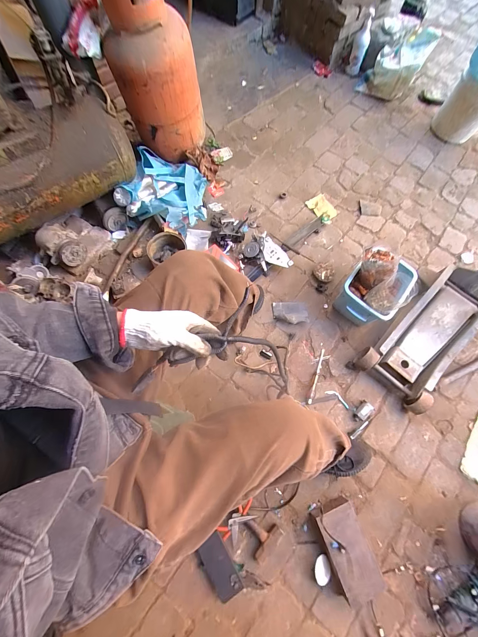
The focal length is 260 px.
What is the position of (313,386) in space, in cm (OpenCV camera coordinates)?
(26.7, 24.7, 92.1)

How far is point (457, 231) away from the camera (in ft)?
3.928

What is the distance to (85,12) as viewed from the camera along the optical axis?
2.175ft

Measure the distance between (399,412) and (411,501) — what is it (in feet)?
0.870

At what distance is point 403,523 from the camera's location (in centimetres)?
79.2

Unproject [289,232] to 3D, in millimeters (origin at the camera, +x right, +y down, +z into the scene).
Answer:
(227, -388, 1154)

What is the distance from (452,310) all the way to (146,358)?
1041mm

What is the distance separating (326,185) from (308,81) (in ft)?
3.113

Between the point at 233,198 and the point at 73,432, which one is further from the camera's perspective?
the point at 233,198

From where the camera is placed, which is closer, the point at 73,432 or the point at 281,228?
the point at 73,432

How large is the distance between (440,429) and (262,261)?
0.882 meters

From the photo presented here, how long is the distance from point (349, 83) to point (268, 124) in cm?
80.8

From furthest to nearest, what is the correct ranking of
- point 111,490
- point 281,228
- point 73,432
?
point 281,228
point 111,490
point 73,432

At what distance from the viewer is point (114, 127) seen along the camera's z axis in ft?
2.661

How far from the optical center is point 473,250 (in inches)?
45.75

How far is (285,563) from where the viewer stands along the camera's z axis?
74.9 centimetres

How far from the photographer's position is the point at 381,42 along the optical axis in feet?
5.295

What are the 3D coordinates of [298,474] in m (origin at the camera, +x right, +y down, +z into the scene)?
(0.104, 0.275, 0.451)

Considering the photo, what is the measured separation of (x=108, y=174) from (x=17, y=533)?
1025 millimetres

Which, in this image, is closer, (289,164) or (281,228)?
(281,228)

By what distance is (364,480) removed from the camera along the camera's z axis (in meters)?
0.827

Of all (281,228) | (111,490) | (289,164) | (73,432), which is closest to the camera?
(73,432)

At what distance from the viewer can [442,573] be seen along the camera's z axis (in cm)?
73.6
